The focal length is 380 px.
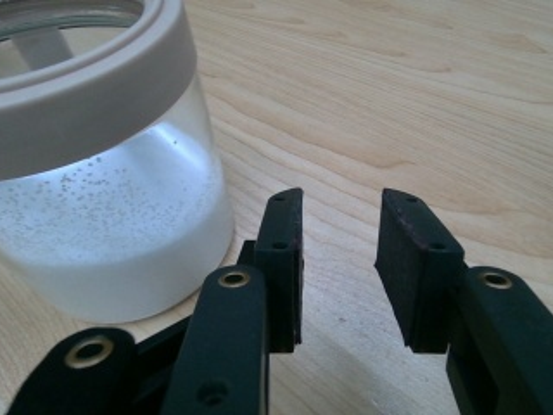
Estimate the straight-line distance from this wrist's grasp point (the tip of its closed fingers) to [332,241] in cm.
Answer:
4.7

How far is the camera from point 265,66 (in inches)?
9.77

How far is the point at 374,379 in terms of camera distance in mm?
121

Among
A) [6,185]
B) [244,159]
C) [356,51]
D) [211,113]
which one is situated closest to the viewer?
[6,185]

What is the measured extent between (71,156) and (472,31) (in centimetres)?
28.9

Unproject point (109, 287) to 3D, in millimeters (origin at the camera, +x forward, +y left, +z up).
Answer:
(120, 51, -25)

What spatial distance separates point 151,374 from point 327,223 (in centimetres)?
10.8

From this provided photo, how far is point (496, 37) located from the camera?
259 millimetres

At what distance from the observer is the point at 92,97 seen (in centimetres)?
7.7

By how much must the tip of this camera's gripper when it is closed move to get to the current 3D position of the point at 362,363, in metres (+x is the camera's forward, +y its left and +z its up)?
(0.013, -0.010, -0.046)

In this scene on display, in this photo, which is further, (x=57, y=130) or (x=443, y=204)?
(x=443, y=204)

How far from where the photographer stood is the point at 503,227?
0.155 m

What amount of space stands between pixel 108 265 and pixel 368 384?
8.9 cm

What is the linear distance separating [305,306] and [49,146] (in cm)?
9.6

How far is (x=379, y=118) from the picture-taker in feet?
0.679

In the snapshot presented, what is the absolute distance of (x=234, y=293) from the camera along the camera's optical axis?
0.068 metres

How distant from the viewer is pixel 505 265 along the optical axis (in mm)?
143

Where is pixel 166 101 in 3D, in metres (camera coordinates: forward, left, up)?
(0.091, 0.026, 0.025)

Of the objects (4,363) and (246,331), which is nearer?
(246,331)

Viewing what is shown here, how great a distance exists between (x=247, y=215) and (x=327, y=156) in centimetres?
5.3

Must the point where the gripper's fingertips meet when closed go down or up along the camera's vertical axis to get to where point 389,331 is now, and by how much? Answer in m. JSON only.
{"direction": "down", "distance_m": 0.038}

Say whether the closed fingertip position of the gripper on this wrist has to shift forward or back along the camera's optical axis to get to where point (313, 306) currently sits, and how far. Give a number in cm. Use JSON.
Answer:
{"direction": "forward", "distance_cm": 2.8}

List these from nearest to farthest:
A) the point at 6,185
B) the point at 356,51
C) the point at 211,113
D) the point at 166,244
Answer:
the point at 6,185 < the point at 166,244 < the point at 211,113 < the point at 356,51

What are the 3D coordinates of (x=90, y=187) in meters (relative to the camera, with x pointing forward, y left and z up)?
(0.091, 0.043, 0.005)

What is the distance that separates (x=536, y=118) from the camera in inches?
7.86

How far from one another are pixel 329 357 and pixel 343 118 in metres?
0.131
